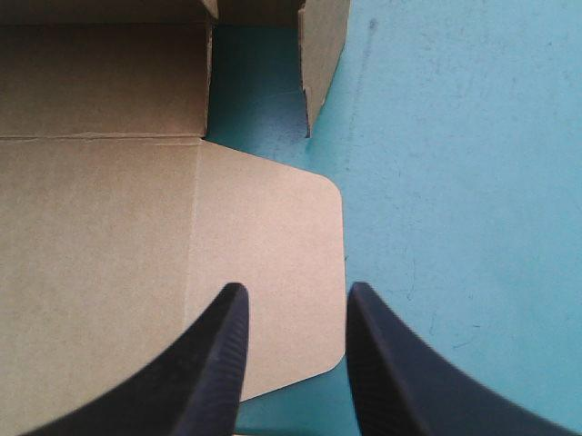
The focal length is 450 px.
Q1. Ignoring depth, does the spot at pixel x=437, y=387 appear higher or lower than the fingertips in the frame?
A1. lower

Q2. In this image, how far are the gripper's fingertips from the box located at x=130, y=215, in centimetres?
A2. roughly 20.9 cm

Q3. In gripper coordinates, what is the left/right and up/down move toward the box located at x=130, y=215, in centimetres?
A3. 10.8 cm left, then 4.5 cm down

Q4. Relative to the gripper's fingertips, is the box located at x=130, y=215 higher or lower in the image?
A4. higher

